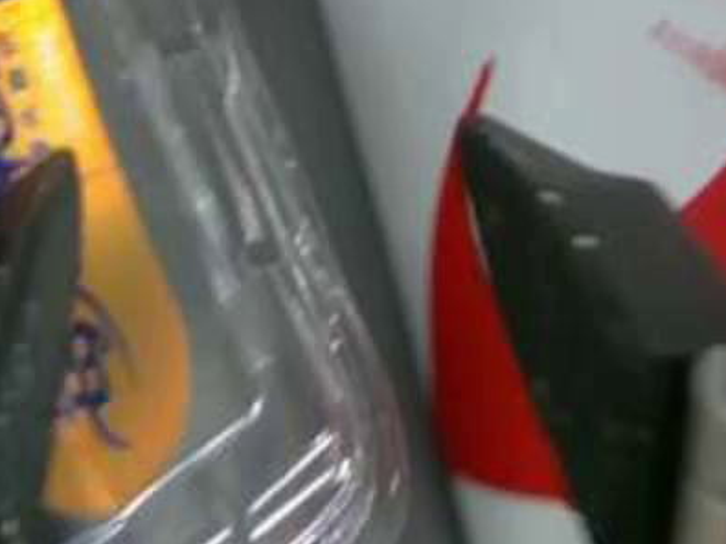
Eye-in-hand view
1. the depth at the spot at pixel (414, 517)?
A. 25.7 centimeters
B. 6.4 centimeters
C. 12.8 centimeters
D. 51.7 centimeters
A. 25.7 centimeters
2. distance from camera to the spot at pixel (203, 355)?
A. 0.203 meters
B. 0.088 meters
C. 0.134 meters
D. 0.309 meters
A. 0.203 meters
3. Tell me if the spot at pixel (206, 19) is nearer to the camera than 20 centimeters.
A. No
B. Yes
A. No
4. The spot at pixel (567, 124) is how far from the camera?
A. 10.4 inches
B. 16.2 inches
A. 10.4 inches
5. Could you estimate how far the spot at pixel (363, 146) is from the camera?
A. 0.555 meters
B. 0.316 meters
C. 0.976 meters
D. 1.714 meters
B. 0.316 meters
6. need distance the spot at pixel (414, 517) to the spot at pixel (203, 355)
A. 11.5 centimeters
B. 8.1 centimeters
B. 8.1 centimeters
